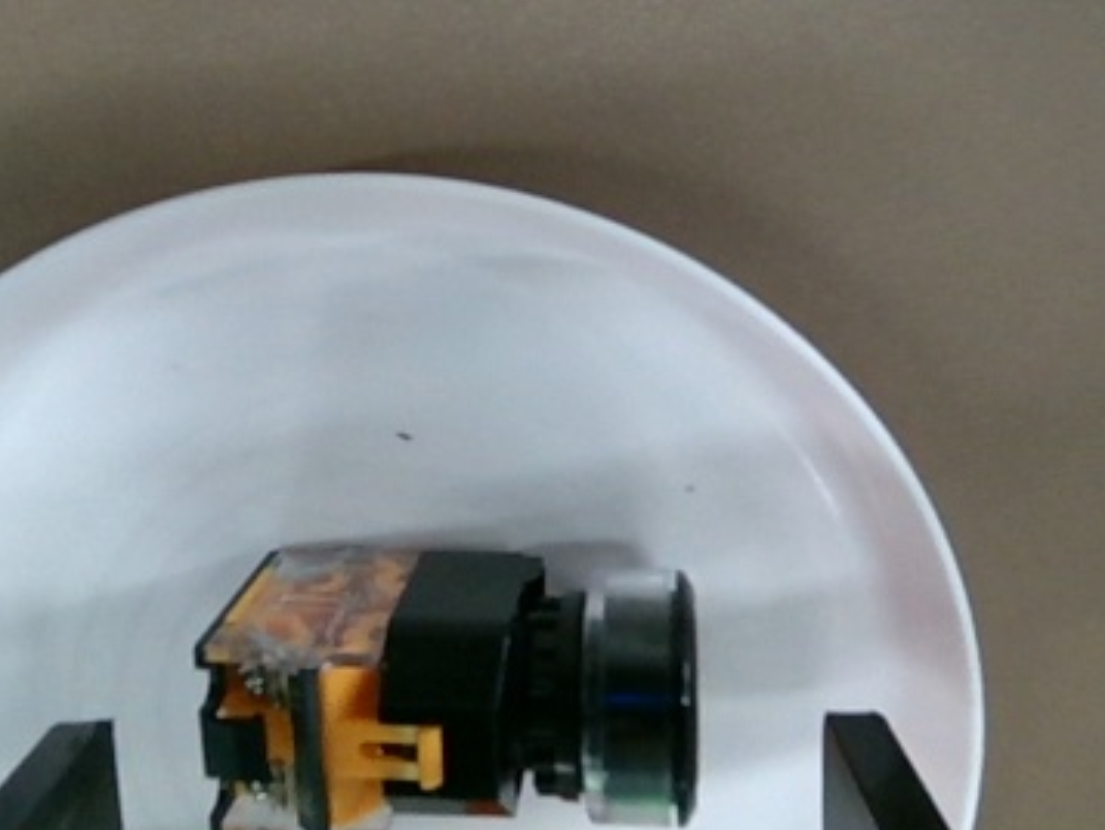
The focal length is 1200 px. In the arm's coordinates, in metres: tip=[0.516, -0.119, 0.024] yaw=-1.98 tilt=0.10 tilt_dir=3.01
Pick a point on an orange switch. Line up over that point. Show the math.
Orange switch: at (453, 692)
Going straight down, the gripper lands at: (469, 738)
Error right in the picture: about -0.002 m
Error up in the picture: about 0.009 m
Picture right, in the arm's axes = (cos(yaw), sin(yaw)) = (cos(-1.98), sin(-1.98)) = (-0.398, -0.917)
Picture up, in the arm's axes = (-sin(yaw), cos(yaw)) = (0.917, -0.398)
Move = error right * picture right + error up * picture up = -0.002 * (-0.398, -0.917) + 0.009 * (0.917, -0.398) = (0.009, -0.002) m
Goal = tip + move = (0.516, -0.119) + (0.009, -0.002) = (0.525, -0.121) m
Length of the move = sqrt(0.009^2 + (-0.002)^2) = 0.009 m
Lined up already (within 0.02 m)? 0.009 < 0.02, so yes
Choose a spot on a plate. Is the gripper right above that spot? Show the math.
Plate: at (20, 487)
Going straight down, the gripper lands at: (469, 738)
Error right in the picture: about -0.070 m
Error up in the picture: about 0.028 m
Picture right, in the arm's axes = (cos(yaw), sin(yaw)) = (cos(-1.98), sin(-1.98)) = (-0.398, -0.917)
Picture up, in the arm's axes = (-sin(yaw), cos(yaw)) = (0.917, -0.398)
Move = error right * picture right + error up * picture up = -0.070 * (-0.398, -0.917) + 0.028 * (0.917, -0.398) = (0.054, 0.053) m
Goal = tip + move = (0.516, -0.119) + (0.054, 0.053) = (0.570, -0.066) m
Length of the move = sqrt(0.054^2 + 0.053^2) = 0.076 m
Lined up (within 0.02 m)? 0.076 >= 0.02, so no
